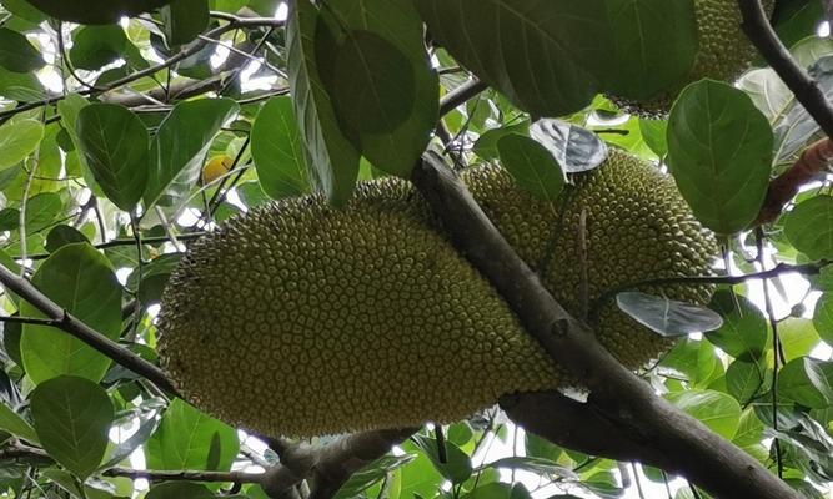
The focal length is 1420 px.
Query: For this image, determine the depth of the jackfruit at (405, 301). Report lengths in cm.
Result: 122.4
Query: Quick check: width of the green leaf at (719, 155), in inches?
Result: 3.2
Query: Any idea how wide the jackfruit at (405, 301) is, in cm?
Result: 21.3
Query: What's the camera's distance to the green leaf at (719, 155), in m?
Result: 1.095
